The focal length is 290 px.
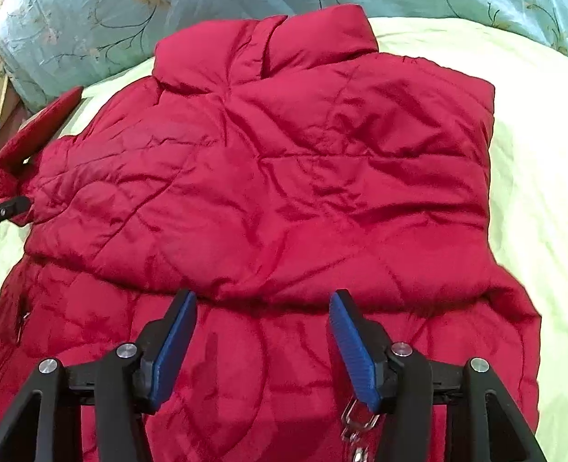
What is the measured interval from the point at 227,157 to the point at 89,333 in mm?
165

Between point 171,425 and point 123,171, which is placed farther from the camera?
point 123,171

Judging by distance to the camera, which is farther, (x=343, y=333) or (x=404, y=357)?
(x=343, y=333)

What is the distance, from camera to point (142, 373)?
66 mm

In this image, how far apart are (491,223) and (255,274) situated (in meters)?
0.169

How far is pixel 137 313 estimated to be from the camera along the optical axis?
6.62 inches

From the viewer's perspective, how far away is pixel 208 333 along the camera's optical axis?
0.505ft

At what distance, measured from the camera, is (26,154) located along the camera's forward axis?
314 mm

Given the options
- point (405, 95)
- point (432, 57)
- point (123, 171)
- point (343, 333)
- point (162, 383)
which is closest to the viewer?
point (162, 383)

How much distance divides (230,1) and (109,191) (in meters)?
0.315

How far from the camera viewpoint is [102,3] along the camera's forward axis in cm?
27.3

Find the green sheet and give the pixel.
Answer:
(556, 190)

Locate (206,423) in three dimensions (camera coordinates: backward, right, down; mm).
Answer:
(-126, -39, 106)

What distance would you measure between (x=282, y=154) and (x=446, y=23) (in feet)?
1.021

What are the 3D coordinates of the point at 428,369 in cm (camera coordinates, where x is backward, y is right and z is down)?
(-6.7, 4.2, 4.0)

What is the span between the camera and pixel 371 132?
161mm

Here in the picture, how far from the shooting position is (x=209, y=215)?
169 mm

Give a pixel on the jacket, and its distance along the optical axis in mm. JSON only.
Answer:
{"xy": [278, 190], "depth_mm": 182}

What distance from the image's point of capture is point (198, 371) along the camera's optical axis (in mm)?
143
